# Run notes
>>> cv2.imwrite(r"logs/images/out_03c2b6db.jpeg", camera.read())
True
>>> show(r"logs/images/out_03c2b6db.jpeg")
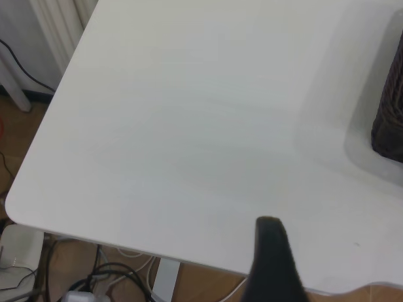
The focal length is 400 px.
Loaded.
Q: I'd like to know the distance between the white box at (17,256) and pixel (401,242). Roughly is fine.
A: roughly 43 in
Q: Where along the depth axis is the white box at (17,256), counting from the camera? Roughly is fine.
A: 47 in, roughly.
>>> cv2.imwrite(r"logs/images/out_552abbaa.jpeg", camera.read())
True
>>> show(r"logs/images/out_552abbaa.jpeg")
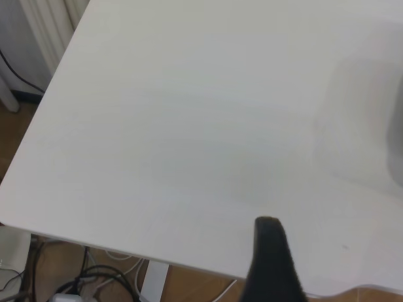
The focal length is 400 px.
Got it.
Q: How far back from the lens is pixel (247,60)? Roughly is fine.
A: 23 in from the camera.
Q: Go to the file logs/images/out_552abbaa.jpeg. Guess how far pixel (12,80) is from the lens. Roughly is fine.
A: Estimated at 53 in.
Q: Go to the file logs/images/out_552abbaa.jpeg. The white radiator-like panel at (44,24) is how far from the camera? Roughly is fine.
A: Maybe 34 in.
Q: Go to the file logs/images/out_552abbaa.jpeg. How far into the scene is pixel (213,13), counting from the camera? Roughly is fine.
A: Roughly 25 in from the viewpoint.
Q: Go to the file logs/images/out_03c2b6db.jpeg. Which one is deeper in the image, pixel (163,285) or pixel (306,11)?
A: That would be pixel (163,285).
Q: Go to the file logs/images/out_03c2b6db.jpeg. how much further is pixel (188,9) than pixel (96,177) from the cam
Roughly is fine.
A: By about 5 in.
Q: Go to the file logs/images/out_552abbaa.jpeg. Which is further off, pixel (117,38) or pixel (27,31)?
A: That would be pixel (27,31).
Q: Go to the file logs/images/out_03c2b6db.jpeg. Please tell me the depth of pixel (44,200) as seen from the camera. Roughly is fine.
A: Around 19 in.
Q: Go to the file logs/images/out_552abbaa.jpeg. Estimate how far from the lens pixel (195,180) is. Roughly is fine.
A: About 20 in from the camera.
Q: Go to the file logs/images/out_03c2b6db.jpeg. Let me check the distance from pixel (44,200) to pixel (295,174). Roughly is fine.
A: It comes to 12 in.
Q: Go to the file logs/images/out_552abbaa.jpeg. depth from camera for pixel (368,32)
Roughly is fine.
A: I'd say 24 in.
